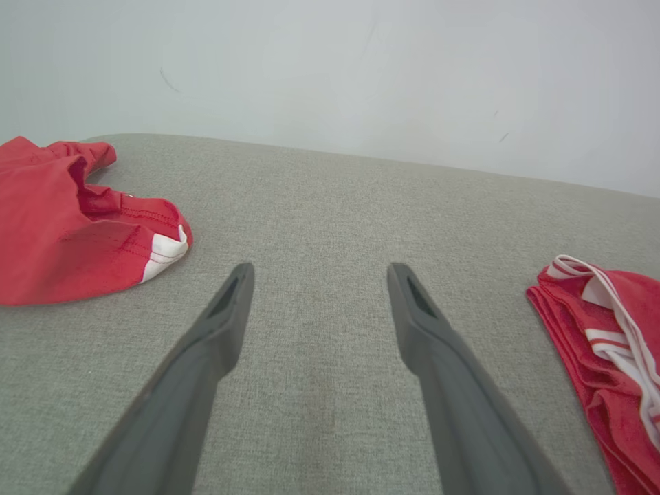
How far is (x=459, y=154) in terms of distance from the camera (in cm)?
59.4

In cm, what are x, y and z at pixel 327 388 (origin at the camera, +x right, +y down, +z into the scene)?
(-0.1, 7.4, 17.8)

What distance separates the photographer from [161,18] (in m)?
0.451

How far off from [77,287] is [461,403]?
20.9 centimetres

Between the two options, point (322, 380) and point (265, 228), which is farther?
point (265, 228)

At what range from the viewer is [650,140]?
58.2 cm

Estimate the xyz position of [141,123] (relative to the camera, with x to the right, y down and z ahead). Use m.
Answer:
(-0.318, -0.210, 0.542)

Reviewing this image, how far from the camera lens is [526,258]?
27.7 cm

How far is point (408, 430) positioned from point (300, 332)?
76 mm

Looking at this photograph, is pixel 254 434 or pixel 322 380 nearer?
pixel 254 434

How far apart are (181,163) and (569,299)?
351 millimetres

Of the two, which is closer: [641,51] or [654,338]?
[654,338]

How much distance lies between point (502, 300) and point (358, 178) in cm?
18.5

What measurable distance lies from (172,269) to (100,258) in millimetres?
44

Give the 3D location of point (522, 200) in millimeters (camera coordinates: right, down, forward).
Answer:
(207, -51, 366)

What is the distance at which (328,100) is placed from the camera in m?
0.529

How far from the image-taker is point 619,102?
1.767 ft

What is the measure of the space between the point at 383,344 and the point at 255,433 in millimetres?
84

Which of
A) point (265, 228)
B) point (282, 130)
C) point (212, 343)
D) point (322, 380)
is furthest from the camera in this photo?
point (282, 130)

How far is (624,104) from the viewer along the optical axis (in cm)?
54.2

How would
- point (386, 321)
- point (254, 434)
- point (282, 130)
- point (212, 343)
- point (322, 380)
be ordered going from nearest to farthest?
point (212, 343)
point (254, 434)
point (322, 380)
point (386, 321)
point (282, 130)

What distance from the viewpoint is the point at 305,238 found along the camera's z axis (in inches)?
10.22

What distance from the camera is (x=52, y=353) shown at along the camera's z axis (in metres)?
0.172
